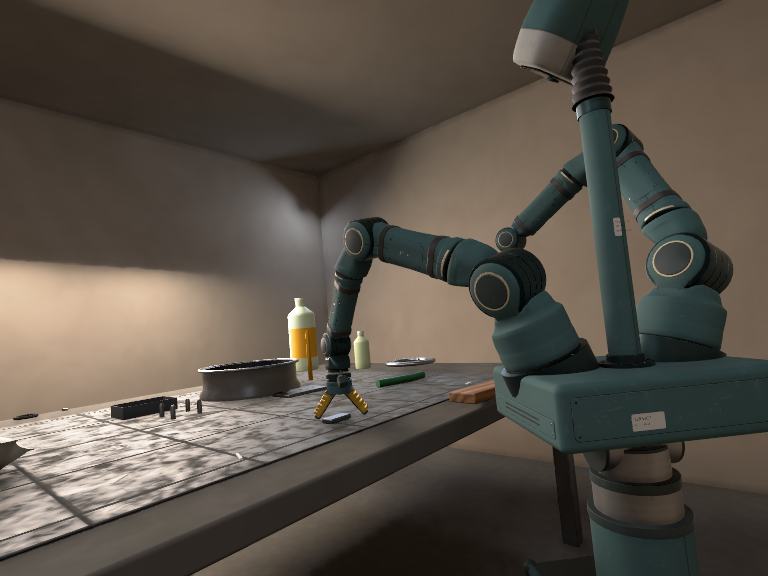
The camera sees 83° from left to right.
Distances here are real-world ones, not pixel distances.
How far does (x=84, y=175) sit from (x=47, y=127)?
0.340m

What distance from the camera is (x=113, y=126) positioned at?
10.173ft

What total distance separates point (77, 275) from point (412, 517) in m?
2.568

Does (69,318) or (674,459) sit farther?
(69,318)

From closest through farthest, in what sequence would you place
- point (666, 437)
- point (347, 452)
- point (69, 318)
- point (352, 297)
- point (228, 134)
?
point (666, 437), point (347, 452), point (352, 297), point (69, 318), point (228, 134)

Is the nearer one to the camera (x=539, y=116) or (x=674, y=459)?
(x=674, y=459)

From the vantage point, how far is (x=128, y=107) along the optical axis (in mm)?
2879

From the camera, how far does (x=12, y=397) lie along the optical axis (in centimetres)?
252.5

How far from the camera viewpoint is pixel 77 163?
9.538ft

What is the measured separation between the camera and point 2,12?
1.985 m

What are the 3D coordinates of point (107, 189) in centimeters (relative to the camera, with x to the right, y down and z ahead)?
(-192.5, -68.6, 302.5)

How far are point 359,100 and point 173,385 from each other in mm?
2465

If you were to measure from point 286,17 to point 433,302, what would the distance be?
87.10 inches

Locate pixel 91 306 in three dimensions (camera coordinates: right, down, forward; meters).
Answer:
(-1.935, 0.122, 2.873)

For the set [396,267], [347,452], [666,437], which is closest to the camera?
[666,437]

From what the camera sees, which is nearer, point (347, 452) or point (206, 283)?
point (347, 452)

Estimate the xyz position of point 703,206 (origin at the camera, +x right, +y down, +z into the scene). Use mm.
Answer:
(1754, -447, 2385)

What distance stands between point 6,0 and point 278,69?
4.075 ft

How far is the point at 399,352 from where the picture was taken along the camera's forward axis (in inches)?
149.57

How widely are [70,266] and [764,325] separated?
13.223 feet

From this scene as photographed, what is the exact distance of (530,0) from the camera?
7.237 feet

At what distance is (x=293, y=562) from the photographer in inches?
77.26

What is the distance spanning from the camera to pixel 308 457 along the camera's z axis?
0.907 m
